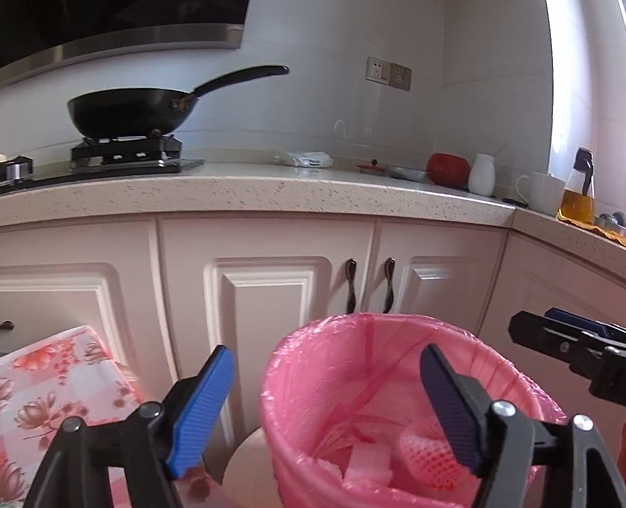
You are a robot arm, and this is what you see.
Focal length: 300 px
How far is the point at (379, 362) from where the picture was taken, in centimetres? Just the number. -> 32.4
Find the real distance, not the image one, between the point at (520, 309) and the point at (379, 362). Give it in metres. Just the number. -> 0.352
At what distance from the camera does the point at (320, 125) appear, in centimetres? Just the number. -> 89.9
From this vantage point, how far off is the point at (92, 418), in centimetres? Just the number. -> 20.0
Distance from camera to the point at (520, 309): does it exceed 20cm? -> Yes
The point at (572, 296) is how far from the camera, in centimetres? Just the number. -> 35.0
